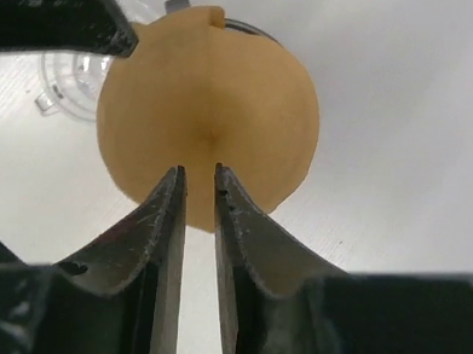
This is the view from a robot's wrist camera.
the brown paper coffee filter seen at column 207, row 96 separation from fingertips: 7.9 cm
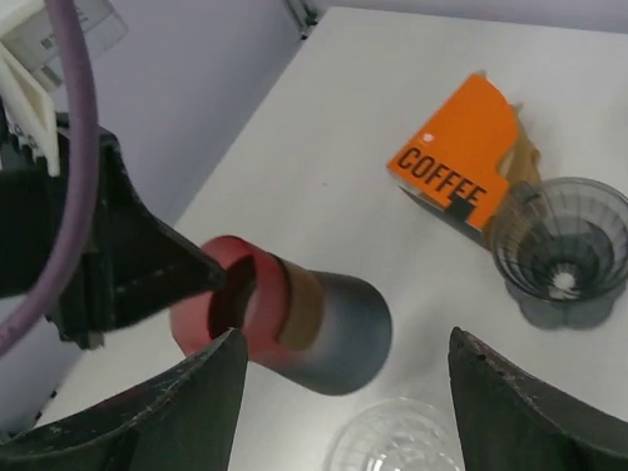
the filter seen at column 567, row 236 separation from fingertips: 31.7 cm
